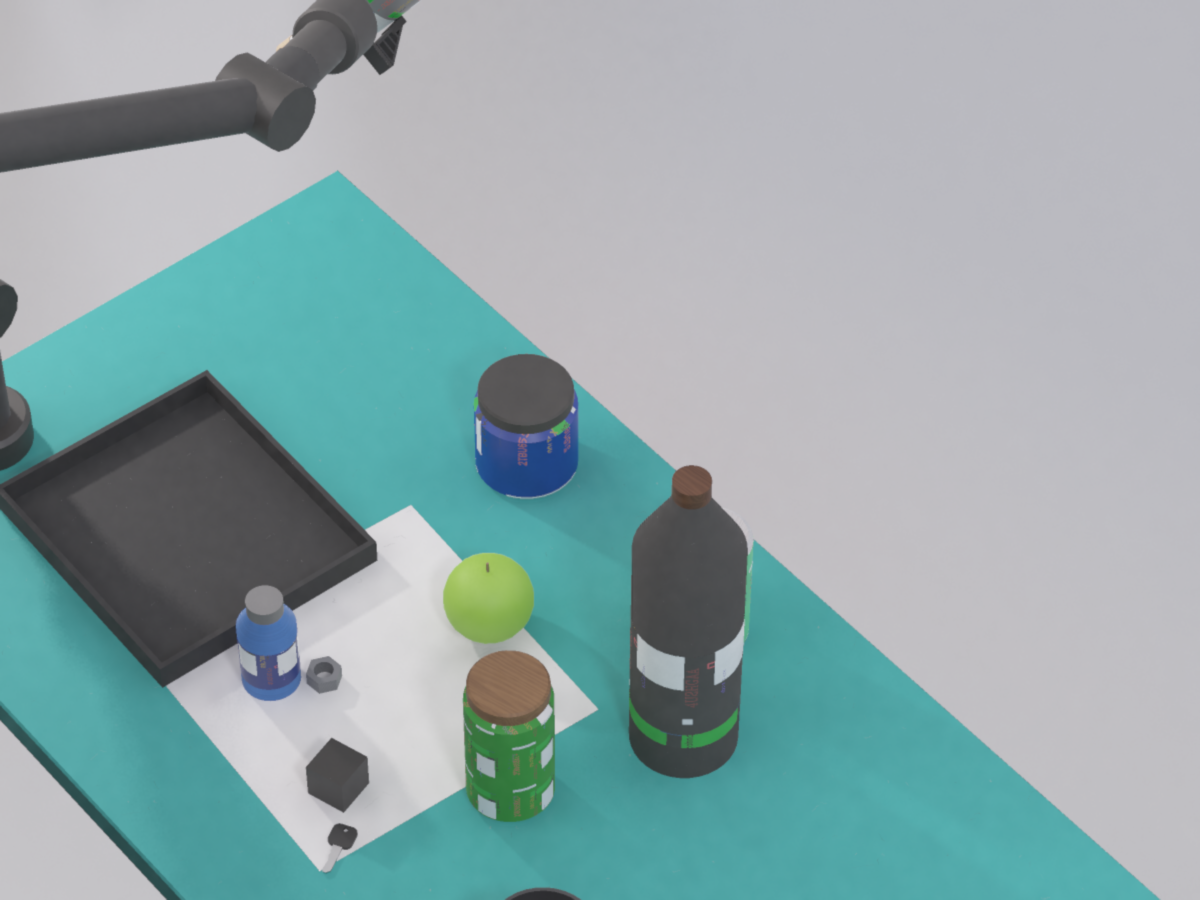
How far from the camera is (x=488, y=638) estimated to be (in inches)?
124.37

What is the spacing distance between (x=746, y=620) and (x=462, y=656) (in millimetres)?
233

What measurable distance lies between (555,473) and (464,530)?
9.0 centimetres

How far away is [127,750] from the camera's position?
311.8 cm

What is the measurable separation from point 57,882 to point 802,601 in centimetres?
122.6

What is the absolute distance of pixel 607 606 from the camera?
10.554 ft

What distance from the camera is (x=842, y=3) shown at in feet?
16.57

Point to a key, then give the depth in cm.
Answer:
(339, 843), 305.4 cm

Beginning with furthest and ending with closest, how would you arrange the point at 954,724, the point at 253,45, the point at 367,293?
the point at 253,45 > the point at 367,293 > the point at 954,724

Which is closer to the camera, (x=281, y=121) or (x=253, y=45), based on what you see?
(x=281, y=121)

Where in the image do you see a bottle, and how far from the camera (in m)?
(268, 645), 3.098 m

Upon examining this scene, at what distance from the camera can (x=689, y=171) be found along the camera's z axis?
4.85 metres

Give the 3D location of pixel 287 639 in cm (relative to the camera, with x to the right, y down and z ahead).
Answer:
(-24.8, 15.0, 310.4)

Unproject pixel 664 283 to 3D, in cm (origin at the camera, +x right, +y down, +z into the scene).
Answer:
(7.8, -20.1, 472.1)

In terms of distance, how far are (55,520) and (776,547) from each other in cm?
134.9

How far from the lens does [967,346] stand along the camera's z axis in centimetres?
465.5

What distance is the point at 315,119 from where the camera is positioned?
4906 millimetres

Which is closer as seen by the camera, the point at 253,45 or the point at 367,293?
the point at 367,293

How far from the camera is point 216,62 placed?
4.97 meters
